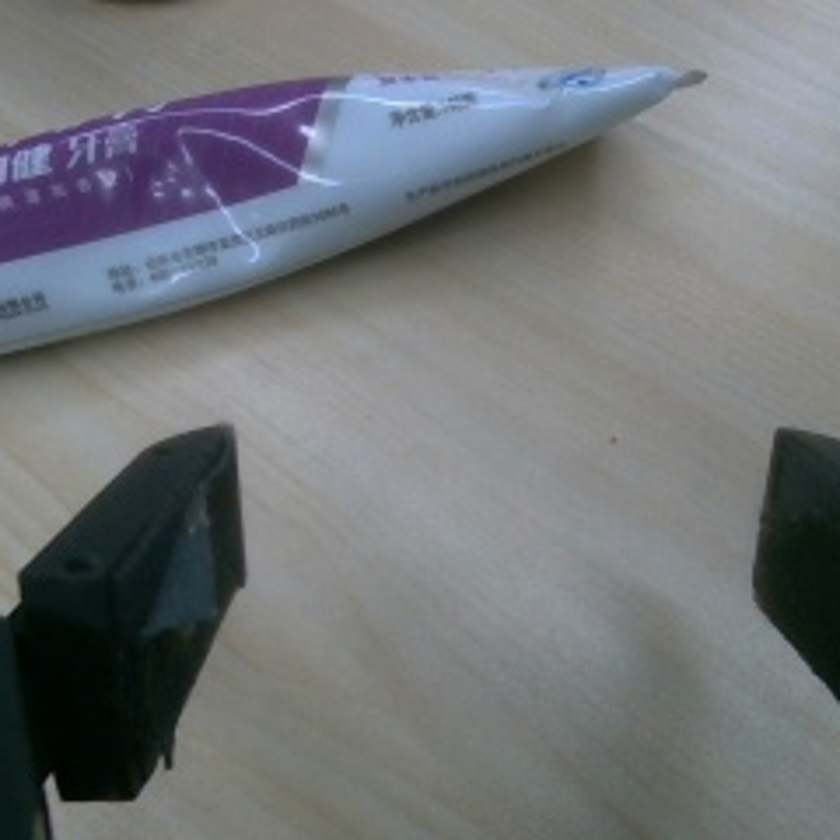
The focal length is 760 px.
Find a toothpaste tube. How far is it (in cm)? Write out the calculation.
Location: (145, 201)
Endpoints: (159, 105), (210, 298)
Apparent span = sqrt((210 - 159)^2 + (298 - 105)^2) = 200 px
Real span ≈ 3.6 cm
Distance from the camera = focal length * real span / apparent span = 760 * 3.6 / 200 = 13.7 cm
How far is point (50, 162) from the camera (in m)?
0.135
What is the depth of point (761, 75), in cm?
18.8
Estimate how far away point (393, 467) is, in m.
0.138
